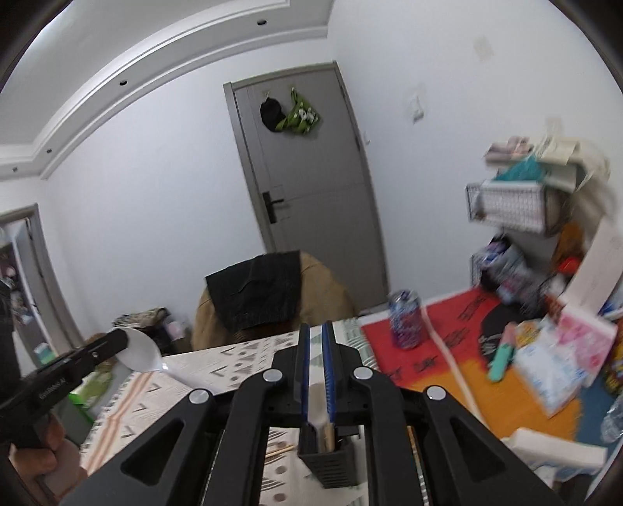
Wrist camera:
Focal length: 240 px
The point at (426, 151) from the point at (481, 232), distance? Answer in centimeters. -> It's about 42.7 cm.
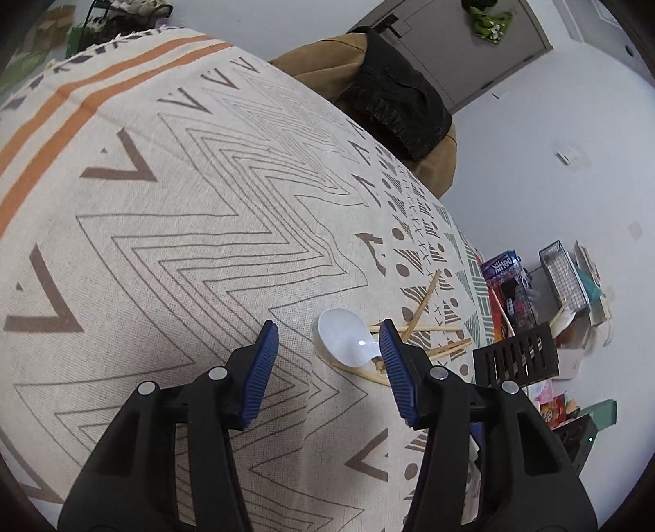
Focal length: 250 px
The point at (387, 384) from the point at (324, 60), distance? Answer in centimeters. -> It's about 50.1 cm.
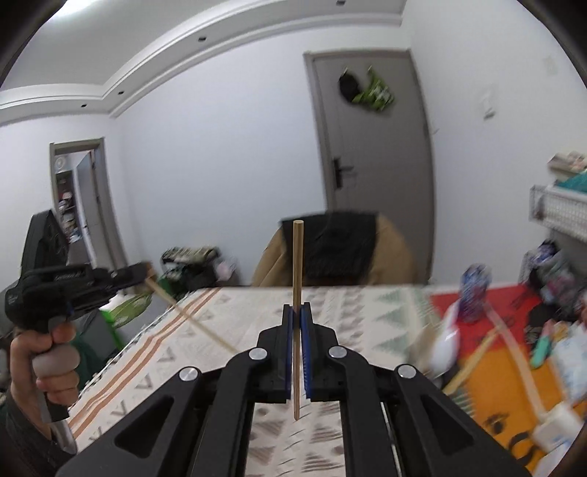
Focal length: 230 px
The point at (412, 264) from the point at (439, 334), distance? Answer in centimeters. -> It's about 48.5 cm.
